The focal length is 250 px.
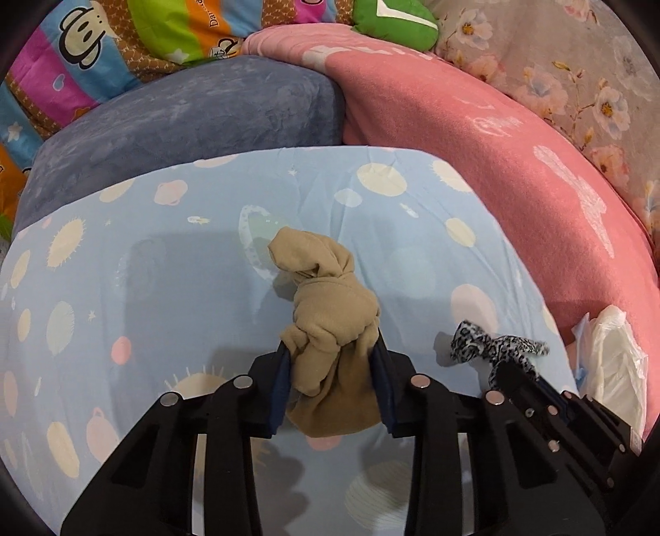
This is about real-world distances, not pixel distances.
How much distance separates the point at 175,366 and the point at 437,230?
0.220 meters

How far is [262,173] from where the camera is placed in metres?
0.211

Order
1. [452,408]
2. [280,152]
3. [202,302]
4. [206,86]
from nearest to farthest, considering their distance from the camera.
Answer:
[452,408] < [202,302] < [280,152] < [206,86]

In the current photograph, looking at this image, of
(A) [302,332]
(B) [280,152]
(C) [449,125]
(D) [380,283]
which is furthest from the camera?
(C) [449,125]

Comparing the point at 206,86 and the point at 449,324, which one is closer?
the point at 449,324

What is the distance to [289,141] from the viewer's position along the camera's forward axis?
0.462m

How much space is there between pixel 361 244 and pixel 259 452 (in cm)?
15.0

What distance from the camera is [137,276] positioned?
143 millimetres

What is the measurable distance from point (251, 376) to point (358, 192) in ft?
0.575

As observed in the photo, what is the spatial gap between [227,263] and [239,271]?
0.43 inches

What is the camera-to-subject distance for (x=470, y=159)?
304mm

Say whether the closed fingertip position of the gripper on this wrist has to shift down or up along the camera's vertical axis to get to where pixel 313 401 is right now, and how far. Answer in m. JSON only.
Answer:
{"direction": "down", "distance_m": 0.025}

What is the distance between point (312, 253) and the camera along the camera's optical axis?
113 mm

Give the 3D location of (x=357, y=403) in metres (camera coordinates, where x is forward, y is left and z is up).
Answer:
(0.101, -0.012, -0.060)

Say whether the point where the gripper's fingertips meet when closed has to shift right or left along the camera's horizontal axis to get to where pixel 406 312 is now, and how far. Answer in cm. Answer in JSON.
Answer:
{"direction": "right", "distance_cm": 5.0}

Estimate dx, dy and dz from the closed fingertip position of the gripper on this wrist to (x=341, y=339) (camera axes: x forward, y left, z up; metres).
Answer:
(-0.034, -0.005, 0.007)

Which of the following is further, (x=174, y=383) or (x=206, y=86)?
(x=206, y=86)

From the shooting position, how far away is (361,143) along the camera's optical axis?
488 mm

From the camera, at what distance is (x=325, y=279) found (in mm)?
112

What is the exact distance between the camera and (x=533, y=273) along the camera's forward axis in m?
0.293

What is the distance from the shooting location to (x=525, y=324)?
0.166 m

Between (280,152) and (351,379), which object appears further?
(280,152)

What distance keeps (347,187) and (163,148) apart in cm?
29.4

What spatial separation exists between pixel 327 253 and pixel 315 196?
0.334 ft

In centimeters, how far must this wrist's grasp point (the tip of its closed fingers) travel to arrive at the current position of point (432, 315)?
7.4

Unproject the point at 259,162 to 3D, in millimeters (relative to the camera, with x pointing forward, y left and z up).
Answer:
(220, 67, 100)

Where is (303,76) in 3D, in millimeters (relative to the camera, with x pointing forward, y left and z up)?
(412, 55, 393)
